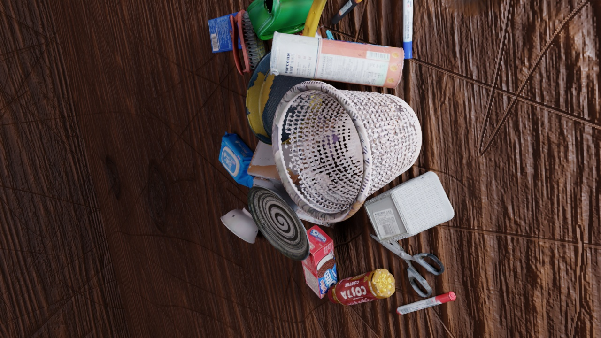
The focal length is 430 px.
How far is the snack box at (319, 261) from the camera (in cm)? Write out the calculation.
Edge pixels: (314, 225), (322, 298)
Real size ≈ 16.1 cm
Size in pixels = √((322 − 314)² + (298 − 225)²) = 73 px
Depth = focal length × real size ÷ size in pixels = 430 × 16.1 ÷ 73 = 94.8 cm
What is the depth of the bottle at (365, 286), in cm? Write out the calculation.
Edge pixels: (328, 297), (395, 280)
Real size ≈ 14.8 cm
Size in pixels = √((395 − 328)² + (297 − 280)²) = 69 px
Depth = focal length × real size ÷ size in pixels = 430 × 14.8 ÷ 69 = 92.2 cm
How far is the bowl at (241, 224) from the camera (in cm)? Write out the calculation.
Edge pixels: (226, 213), (254, 242)
Real size ≈ 11.3 cm
Size in pixels = √((254 − 226)² + (242 − 213)²) = 40 px
Depth = focal length × real size ÷ size in pixels = 430 × 11.3 ÷ 40 = 121.5 cm
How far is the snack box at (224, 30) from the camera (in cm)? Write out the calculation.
Edge pixels: (222, 16), (222, 52)
Real size ≈ 9.1 cm
Size in pixels = 52 − 16 = 36 px
Depth = focal length × real size ÷ size in pixels = 430 × 9.1 ÷ 36 = 108.7 cm
